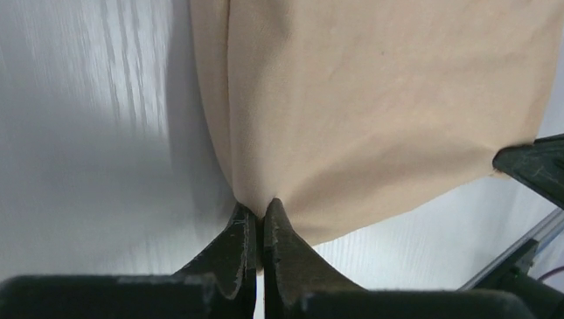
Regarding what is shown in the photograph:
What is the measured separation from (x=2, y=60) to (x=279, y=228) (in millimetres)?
84

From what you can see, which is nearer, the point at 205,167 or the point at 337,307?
the point at 337,307

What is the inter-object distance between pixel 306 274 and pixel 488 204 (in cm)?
35.0

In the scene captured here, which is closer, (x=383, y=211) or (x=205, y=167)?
(x=205, y=167)

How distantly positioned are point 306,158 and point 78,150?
0.286 feet

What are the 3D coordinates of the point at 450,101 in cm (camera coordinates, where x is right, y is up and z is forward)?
(9.8, 3.4, 22.4)

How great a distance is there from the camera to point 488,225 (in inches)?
15.48

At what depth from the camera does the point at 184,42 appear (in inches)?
4.71

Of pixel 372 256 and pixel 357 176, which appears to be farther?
pixel 372 256

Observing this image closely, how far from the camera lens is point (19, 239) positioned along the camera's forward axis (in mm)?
107

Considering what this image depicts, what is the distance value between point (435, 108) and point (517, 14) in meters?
0.092

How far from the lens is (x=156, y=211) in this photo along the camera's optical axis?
0.442 ft

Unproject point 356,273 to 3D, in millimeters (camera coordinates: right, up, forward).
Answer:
(48, -74, 248)

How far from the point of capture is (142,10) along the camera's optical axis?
0.108m

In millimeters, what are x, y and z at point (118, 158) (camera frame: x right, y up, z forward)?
(-53, 0, 119)

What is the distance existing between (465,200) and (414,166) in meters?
0.137

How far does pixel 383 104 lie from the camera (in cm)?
18.5

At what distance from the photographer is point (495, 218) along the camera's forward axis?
0.400 meters

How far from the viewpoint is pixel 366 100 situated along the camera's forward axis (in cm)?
17.6

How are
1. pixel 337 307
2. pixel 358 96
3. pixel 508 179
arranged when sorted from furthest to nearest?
1. pixel 508 179
2. pixel 358 96
3. pixel 337 307

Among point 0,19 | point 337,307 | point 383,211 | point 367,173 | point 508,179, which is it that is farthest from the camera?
point 508,179

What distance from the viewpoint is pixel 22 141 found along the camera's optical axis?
99mm

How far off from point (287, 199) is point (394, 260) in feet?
0.508
